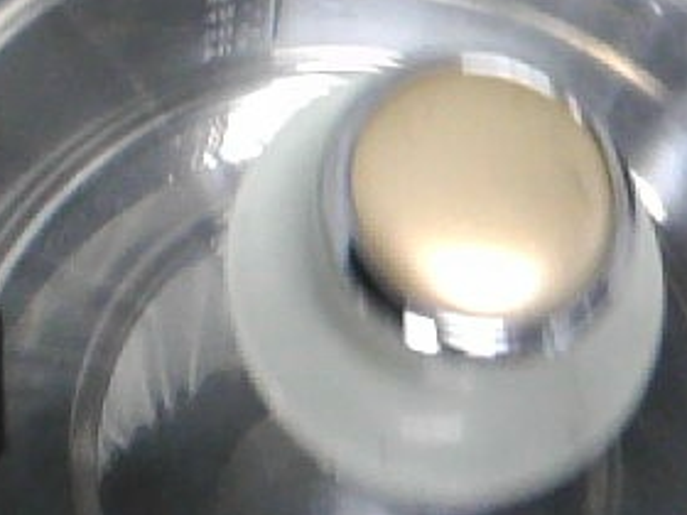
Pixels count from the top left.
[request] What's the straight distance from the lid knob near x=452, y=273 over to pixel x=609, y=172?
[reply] 2.8 cm.
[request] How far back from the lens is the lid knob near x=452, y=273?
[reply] 16.3 cm.
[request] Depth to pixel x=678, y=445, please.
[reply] 30.4 cm.
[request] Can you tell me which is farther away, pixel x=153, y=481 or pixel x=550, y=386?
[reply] Pixel x=153, y=481.
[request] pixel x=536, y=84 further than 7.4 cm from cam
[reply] Yes.
